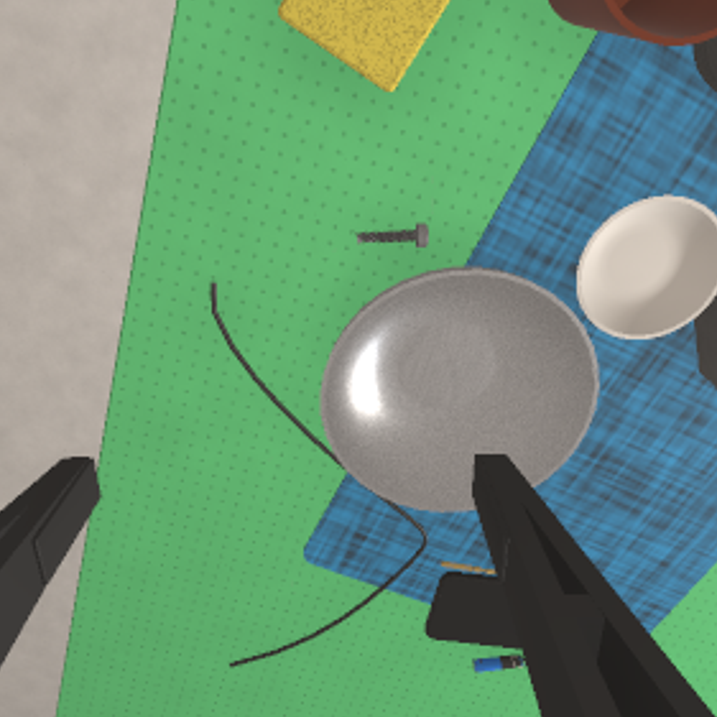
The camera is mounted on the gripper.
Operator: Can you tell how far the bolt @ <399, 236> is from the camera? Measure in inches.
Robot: About 14.7 in
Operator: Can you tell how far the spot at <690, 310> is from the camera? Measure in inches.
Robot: About 15.4 in
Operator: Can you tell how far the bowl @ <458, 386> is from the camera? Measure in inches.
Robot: About 16.9 in
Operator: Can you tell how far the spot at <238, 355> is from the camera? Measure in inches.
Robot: About 16.2 in
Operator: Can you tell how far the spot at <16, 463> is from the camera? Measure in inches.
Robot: About 55.0 in
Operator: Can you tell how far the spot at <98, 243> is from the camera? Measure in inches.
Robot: About 46.1 in
